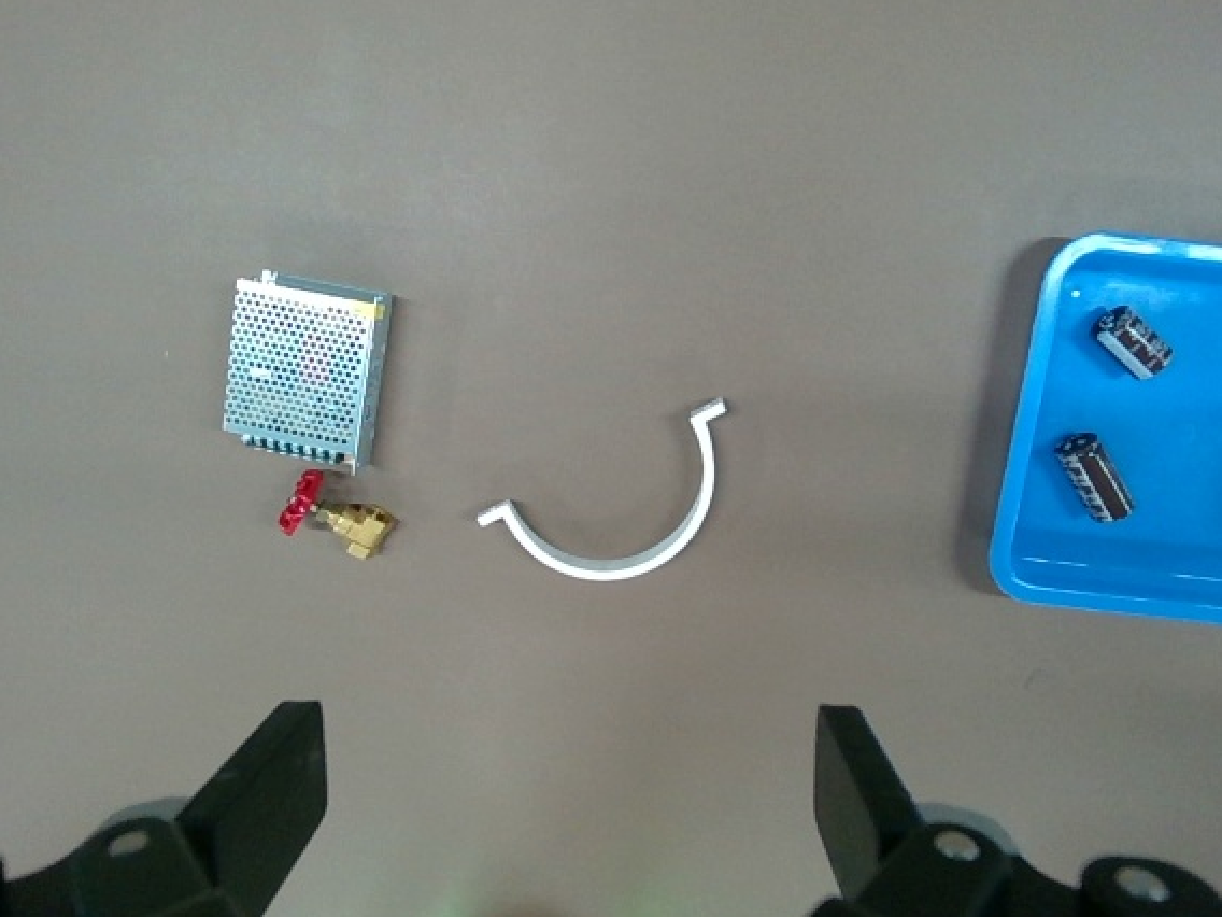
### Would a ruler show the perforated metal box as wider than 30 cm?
no

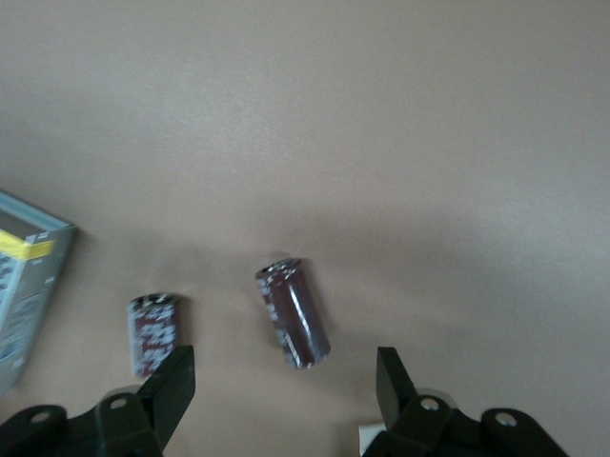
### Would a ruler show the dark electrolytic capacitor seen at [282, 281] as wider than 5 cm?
no

